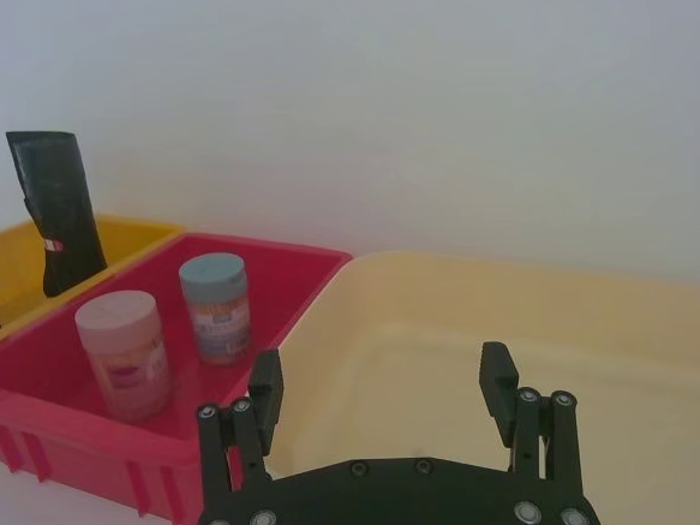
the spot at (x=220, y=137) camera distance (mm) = 452
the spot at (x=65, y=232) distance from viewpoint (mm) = 393
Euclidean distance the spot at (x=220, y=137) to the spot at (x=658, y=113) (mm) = 364
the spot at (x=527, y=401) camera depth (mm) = 146
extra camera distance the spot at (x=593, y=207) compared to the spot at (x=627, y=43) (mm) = 55
